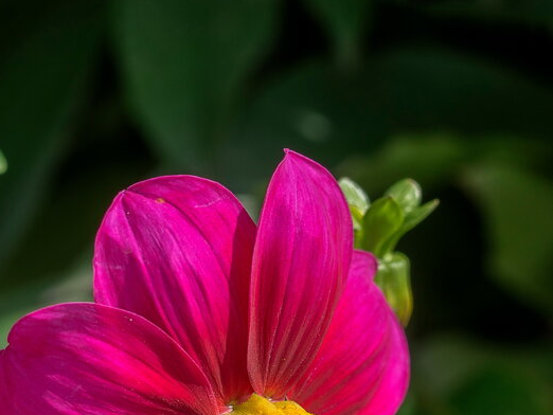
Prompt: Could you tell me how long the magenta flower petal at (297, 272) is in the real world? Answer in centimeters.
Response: 3.6

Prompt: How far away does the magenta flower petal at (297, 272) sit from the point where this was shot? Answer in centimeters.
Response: 26.6

